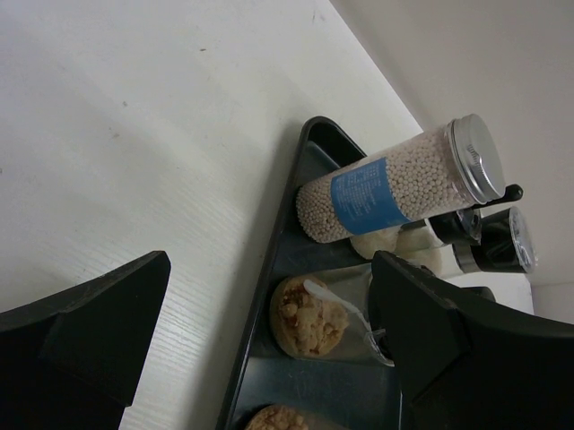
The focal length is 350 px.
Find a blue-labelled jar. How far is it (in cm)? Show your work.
Pixel: (394, 183)
Edge pixels: (299, 218), (497, 152)
Apparent size = √((497 − 299)² + (218 − 152)²) = 209 px
Actual size ≈ 15.3 cm
Depth = focal length × actual size ÷ apparent size = 350 × 15.3 ÷ 209 = 25.6 cm
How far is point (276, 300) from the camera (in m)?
0.26
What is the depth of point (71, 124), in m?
0.20
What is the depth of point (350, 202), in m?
0.27
